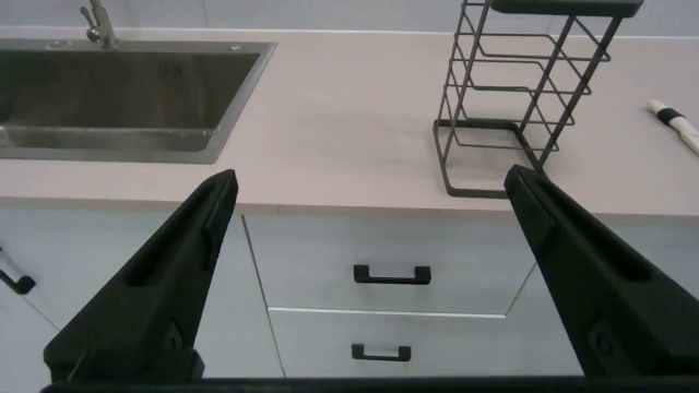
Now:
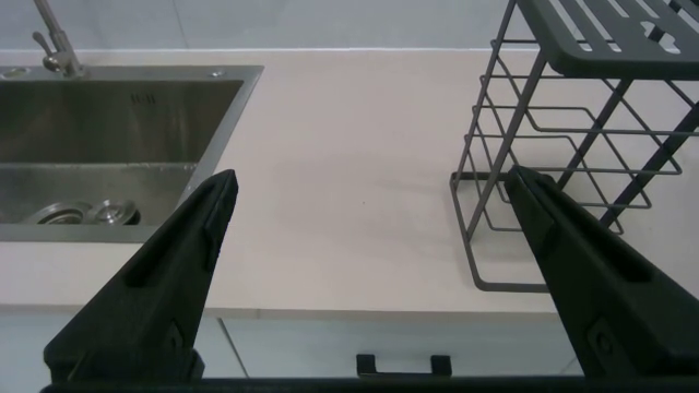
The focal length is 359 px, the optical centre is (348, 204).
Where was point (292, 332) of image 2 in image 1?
[301, 236]
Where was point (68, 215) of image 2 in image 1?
hidden
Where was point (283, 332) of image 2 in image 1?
[294, 236]
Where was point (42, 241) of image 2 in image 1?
[101, 160]
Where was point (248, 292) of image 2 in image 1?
[268, 194]
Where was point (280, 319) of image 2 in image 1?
[293, 213]
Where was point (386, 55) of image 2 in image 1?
[383, 38]
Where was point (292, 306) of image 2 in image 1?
[303, 203]
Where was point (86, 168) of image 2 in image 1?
[116, 131]
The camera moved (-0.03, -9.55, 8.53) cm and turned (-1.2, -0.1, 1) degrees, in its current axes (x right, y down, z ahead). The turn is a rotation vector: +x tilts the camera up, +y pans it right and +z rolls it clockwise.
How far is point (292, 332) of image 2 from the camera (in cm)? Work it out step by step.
In image 1: (301, 236)
Lens distortion: small
With the camera's turn undone = (301, 236) rotated by (1.2, 0.1, -1) degrees = (302, 229)
Shift in y = 229 - 332 = -103 px
Pixels from centre = 229 - 204 = 25 px
Depth = (focal length × move down - pixels from centre × move ahead) / shift = (359 × (-9.55) - 25 × 8.53) / (-103) = (-3428.45 - 213.25) / (-103) = -3641.7 / (-103) = 35.4 cm
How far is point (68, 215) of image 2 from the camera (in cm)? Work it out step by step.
In image 1: hidden, so can't triangulate
Estimated depth ≈ 59.3 cm
